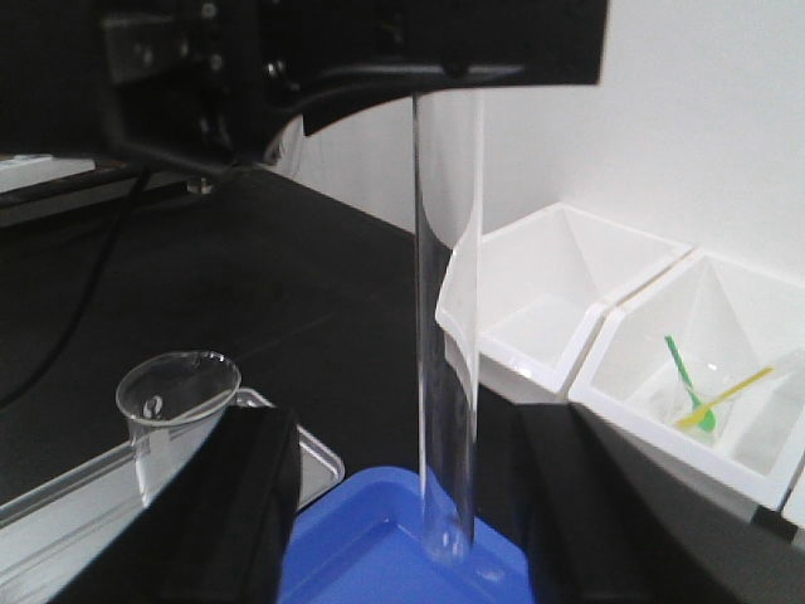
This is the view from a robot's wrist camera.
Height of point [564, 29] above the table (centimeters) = 34
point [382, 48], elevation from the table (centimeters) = 34
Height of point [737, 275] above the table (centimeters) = 10
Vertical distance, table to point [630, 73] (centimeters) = 26
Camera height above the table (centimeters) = 36
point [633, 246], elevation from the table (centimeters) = 10
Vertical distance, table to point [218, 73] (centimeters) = 33
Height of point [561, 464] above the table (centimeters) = 29
